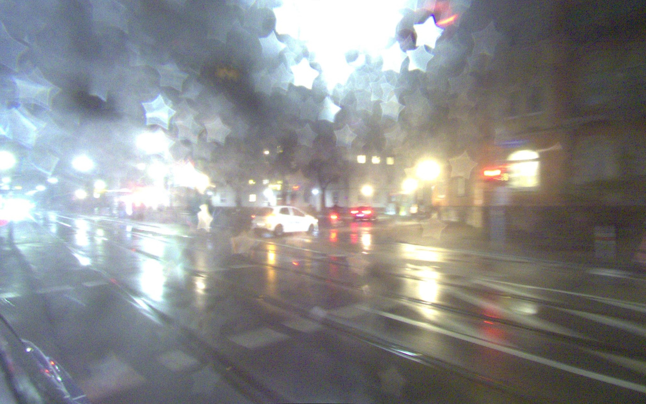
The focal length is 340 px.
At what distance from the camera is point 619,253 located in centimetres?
979

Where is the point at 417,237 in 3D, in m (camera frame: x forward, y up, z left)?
(16.14, -1.71, -4.79)

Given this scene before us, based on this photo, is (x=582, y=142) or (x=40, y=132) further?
(x=582, y=142)

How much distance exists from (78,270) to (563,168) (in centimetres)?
2038

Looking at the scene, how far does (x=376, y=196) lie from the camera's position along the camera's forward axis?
55.4 meters

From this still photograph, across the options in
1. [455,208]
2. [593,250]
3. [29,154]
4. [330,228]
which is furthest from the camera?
[455,208]

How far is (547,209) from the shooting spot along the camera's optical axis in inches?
617

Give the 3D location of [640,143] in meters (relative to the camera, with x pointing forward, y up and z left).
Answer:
(13.45, 2.22, -12.93)

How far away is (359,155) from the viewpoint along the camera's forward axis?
54291 millimetres

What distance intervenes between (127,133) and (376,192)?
40978 millimetres

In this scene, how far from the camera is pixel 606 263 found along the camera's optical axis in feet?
29.9

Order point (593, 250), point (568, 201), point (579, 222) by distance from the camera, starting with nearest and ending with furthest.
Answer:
point (593, 250) < point (579, 222) < point (568, 201)

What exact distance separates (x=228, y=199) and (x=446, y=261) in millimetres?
62002

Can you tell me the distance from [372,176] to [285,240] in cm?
4234

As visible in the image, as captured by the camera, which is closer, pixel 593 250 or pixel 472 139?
pixel 593 250

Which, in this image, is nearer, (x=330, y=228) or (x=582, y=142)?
(x=582, y=142)

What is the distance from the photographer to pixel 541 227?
584 inches

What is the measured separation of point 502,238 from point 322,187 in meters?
39.5

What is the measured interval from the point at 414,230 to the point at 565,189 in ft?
25.0

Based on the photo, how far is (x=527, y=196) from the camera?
1817cm

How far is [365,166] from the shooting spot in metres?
54.5

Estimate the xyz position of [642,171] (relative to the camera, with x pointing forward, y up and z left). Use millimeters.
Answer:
(15130, 1301, -14622)

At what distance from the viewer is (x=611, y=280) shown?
9.25 metres
